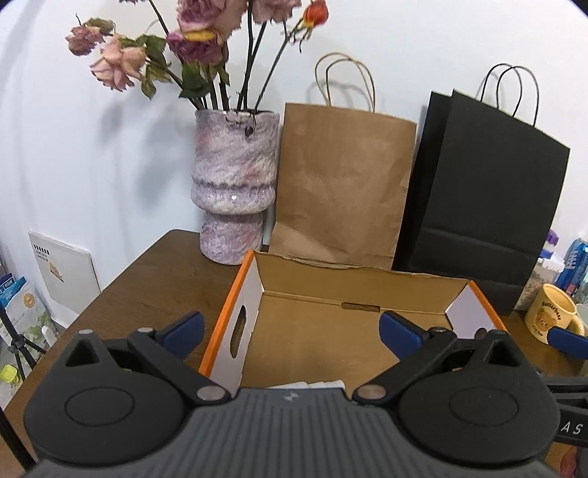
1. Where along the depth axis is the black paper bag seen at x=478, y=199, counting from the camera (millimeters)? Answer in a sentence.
Relative to the camera, the black paper bag seen at x=478, y=199 sits at a depth of 326 mm.
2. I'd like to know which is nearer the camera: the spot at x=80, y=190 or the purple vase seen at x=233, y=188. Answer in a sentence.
Looking at the spot at x=80, y=190 and the purple vase seen at x=233, y=188, the camera sits closer to the purple vase seen at x=233, y=188.
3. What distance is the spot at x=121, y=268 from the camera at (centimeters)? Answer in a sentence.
The distance between the lens and the spot at x=121, y=268 is 65.8 cm.
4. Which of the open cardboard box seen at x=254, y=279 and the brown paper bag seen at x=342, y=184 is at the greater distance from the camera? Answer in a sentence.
Between the open cardboard box seen at x=254, y=279 and the brown paper bag seen at x=342, y=184, the more distant from the lens is the brown paper bag.
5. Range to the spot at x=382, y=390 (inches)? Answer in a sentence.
From where the picture was taken, the spot at x=382, y=390 is about 2.4 in away.
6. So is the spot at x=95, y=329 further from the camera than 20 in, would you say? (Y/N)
N
